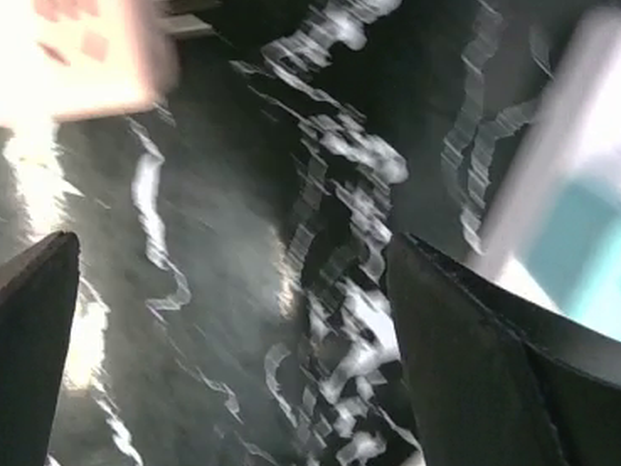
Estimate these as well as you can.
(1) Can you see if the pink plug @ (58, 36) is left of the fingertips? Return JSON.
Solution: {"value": true}
